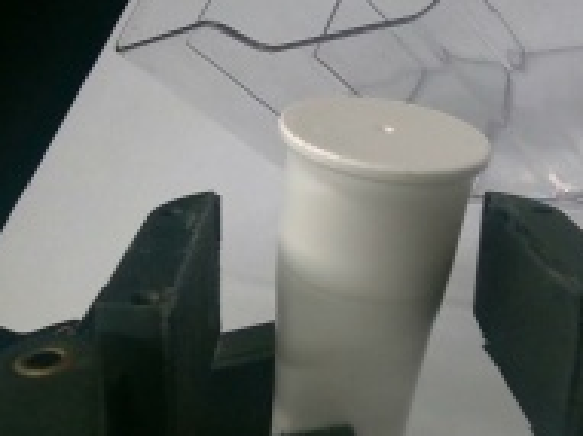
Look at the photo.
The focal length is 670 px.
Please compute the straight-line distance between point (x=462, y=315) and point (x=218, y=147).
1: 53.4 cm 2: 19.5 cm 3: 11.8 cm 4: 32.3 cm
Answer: 2
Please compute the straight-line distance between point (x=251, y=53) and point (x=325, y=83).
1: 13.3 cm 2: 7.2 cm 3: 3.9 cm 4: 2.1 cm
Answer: 4
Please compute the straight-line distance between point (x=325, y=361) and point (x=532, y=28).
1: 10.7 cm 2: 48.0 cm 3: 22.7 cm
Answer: 1
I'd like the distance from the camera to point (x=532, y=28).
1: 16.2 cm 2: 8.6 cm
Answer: 1
